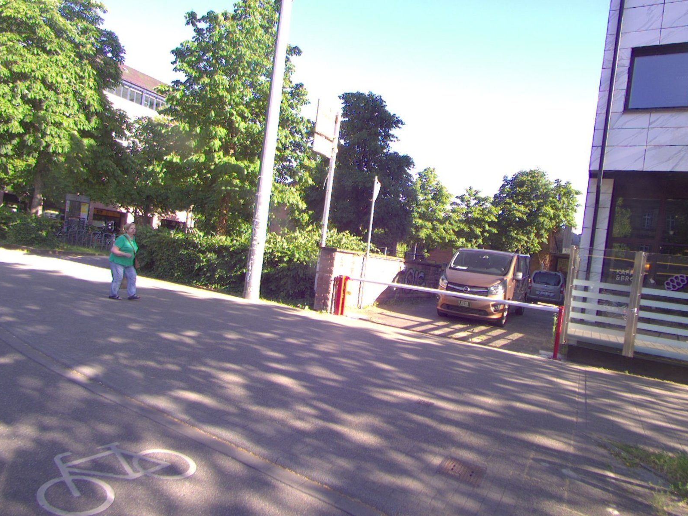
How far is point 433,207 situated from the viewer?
3289cm

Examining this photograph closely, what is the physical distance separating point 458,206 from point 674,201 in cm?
2511

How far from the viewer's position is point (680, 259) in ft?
62.0

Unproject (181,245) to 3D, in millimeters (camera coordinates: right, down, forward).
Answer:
(-5116, -356, 13733)

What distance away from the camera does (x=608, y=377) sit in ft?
22.2

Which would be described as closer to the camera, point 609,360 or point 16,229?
point 609,360

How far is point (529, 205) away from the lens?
33973 mm

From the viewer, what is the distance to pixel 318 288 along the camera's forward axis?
35.1ft

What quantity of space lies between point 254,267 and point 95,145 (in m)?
14.3

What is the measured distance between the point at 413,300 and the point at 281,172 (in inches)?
254

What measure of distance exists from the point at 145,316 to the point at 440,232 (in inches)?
1048

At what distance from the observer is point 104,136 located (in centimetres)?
2143

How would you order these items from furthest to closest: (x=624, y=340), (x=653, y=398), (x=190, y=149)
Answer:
1. (x=190, y=149)
2. (x=624, y=340)
3. (x=653, y=398)

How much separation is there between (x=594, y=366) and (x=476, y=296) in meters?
2.52

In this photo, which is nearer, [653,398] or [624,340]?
[653,398]

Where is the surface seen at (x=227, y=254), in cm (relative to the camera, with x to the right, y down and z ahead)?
(-352, -10, 1309)

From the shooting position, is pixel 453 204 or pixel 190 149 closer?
pixel 190 149

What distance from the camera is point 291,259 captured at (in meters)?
11.9

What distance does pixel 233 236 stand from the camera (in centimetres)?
1517

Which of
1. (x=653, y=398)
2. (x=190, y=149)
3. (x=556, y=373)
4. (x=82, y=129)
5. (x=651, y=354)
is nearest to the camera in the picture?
(x=653, y=398)

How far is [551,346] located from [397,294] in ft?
17.1

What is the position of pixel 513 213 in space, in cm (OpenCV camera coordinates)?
(1370, -341, 3363)

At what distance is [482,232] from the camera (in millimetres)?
36035
